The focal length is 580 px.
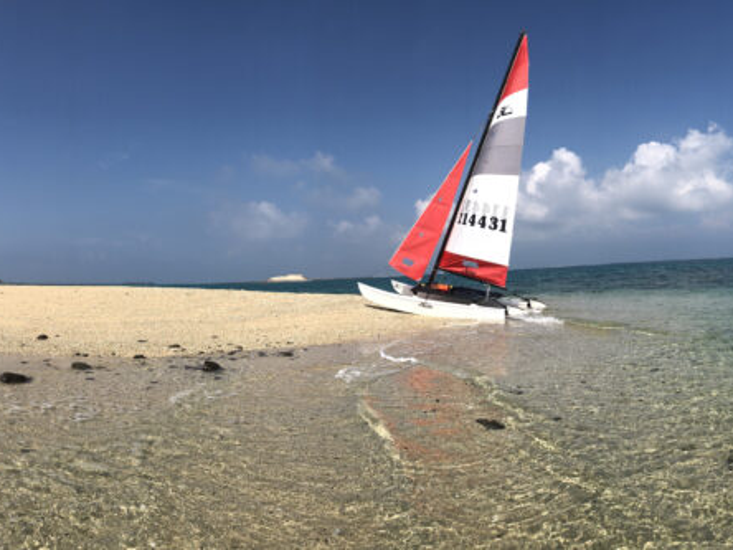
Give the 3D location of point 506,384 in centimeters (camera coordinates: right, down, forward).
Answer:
(215, 173, 943)

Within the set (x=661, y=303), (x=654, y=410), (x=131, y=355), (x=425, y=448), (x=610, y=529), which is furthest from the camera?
(x=661, y=303)

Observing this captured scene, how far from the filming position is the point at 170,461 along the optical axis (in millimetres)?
5032

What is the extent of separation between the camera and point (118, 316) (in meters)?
20.8

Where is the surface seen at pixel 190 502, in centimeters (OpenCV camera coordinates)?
(-131, 167, 417)

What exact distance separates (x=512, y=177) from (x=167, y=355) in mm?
18335

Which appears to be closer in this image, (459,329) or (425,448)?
(425,448)

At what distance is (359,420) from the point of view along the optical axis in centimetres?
687

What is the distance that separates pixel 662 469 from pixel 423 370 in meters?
5.69

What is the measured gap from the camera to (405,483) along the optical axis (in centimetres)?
483

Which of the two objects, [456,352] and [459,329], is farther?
[459,329]

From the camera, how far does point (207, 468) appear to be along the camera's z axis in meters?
4.91

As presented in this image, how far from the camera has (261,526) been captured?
390cm

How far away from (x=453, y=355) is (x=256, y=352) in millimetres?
4340

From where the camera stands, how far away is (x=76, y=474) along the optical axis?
177 inches

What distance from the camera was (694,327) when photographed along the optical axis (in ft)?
60.3

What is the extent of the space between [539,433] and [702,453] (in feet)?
4.84

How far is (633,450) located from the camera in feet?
19.3

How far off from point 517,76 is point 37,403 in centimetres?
2416

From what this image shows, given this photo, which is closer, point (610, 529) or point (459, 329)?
point (610, 529)

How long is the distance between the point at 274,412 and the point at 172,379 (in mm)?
2806

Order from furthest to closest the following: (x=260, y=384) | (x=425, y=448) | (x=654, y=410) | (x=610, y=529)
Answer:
(x=260, y=384) → (x=654, y=410) → (x=425, y=448) → (x=610, y=529)

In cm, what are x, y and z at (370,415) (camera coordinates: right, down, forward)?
(1, 172, 713)
